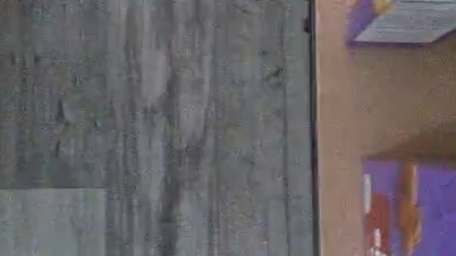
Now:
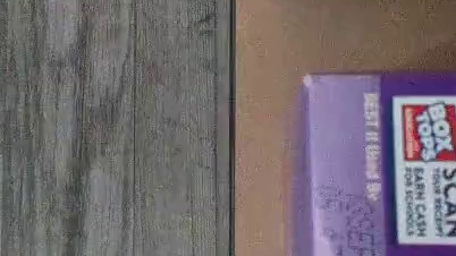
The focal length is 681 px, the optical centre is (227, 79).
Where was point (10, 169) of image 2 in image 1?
[112, 201]
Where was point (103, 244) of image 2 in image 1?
out of view
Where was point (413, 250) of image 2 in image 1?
out of view
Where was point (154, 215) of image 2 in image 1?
[235, 240]
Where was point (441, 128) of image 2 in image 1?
out of view
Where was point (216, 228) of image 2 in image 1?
[287, 250]
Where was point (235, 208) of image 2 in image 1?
[320, 236]
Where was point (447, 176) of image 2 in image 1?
out of view
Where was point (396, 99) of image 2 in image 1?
out of view
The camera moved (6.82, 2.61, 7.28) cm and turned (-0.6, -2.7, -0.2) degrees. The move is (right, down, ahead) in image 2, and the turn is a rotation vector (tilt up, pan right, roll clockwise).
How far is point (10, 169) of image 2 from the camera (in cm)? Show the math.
Same point in image 1: (112, 201)
Lens distortion: small
With the camera's turn undone = (112, 201) rotated by (0.6, 2.7, 0.2) degrees = (145, 193)
Disparity in x = 145 − 10 = 135 px
Pixels from centre = 145 − 227 = -82 px
Depth = (focal length × move right − pixels from centre × move ahead) / disparity = (681 × 6.82 − (-82) × 7.28) / 135 = (4644.42 − (-596.96)) / 135 = 5241.38 / 135 = 38.8 cm
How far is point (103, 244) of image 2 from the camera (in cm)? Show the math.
Same point in image 1: out of view, so can't triangulate
Estimated depth ≈ 39.0 cm
